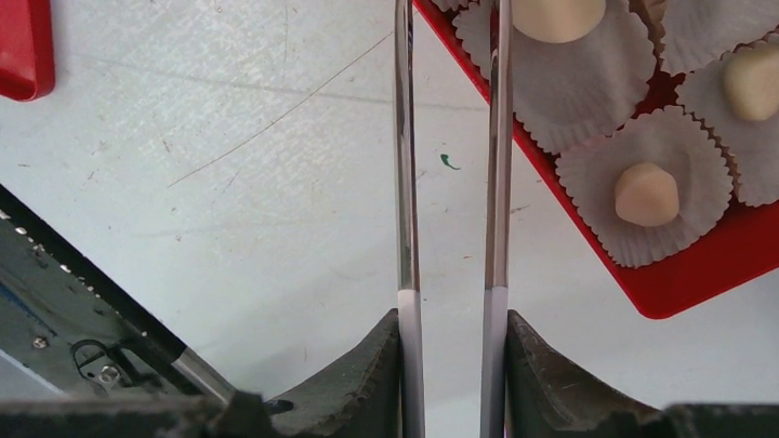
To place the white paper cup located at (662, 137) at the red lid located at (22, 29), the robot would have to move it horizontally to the left in the image.
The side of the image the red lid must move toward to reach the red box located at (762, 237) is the right.
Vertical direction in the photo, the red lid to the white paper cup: down.
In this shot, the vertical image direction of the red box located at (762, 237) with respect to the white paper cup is down.
